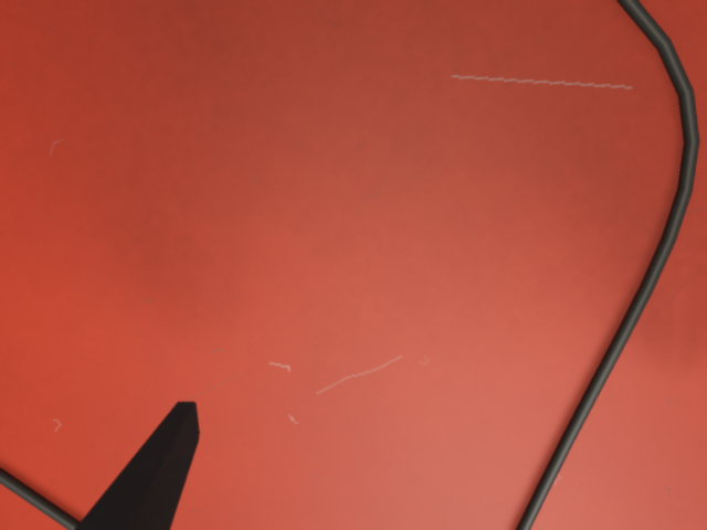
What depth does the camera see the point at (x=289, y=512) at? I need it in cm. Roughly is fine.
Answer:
15 cm
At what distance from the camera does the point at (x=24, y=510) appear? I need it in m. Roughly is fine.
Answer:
0.15 m
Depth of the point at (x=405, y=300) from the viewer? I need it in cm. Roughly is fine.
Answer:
13 cm
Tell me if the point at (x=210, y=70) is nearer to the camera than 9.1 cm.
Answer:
no
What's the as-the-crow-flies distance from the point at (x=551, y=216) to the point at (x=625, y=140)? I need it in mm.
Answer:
22 mm
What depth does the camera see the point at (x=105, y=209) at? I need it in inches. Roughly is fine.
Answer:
5 in
